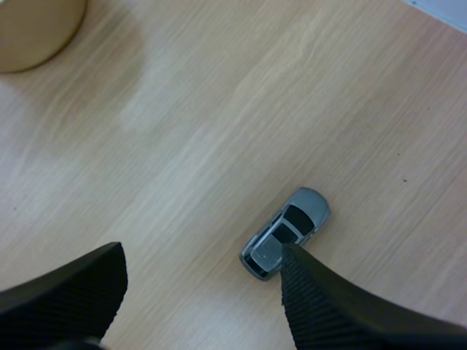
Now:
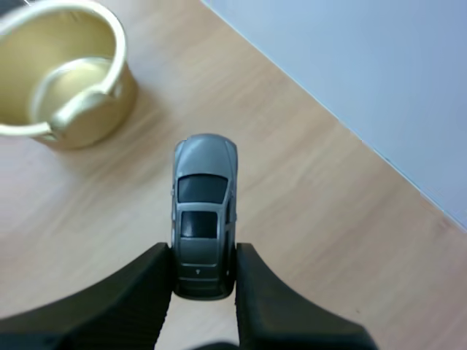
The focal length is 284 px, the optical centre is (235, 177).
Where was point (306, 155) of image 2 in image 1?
[310, 18]
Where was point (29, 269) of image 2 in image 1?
[3, 213]
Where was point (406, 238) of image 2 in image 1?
[450, 88]
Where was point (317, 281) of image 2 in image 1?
[349, 156]
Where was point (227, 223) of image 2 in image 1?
moved
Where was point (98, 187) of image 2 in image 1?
[65, 106]
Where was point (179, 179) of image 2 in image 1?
moved
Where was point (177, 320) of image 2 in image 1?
[189, 233]
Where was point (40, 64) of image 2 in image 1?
out of view
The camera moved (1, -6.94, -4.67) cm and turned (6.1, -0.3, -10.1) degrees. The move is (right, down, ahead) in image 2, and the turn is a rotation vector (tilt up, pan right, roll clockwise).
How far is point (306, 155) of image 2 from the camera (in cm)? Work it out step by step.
Same point in image 1: (310, 18)
Lens distortion: small
With the camera's turn undone = (310, 18) rotated by (-6.1, 0.3, 10.1) degrees = (331, 70)
Disparity in y = 70 − 155 = -85 px
Pixels from centre = 70 − 177 = -107 px
Depth = (focal length × move down − pixels from centre × move ahead) / disparity = (284 × (-6.94) − (-107) × (-4.67)) / (-85) = (-1970.96 − 499.69) / (-85) = -2470.65 / (-85) = 29.1 cm
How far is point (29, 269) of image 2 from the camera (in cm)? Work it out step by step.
Same point in image 1: (3, 213)
Lens distortion: small
With the camera's turn undone = (3, 213) rotated by (-6.1, 0.3, 10.1) degrees = (-3, 202)
Disparity in y = 202 − 269 = -67 px
Pixels from centre = 202 − 177 = 25 px
Depth = (focal length × move down − pixels from centre × move ahead) / disparity = (284 × (-6.94) − 25 × (-4.67)) / (-67) = (-1970.96 − (-116.75)) / (-67) = -1854.21 / (-67) = 27.7 cm
